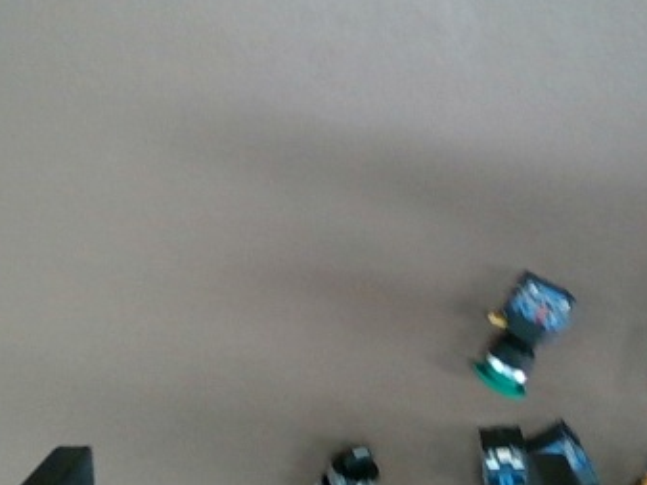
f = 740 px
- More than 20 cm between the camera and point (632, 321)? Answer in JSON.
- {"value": true}
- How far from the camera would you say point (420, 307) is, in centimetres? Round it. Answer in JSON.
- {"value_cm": 50}
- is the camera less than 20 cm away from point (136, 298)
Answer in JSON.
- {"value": false}
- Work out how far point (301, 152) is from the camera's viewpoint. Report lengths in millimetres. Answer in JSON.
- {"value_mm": 489}
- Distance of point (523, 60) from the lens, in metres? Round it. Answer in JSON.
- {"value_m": 0.46}
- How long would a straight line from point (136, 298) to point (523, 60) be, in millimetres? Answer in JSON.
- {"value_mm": 307}
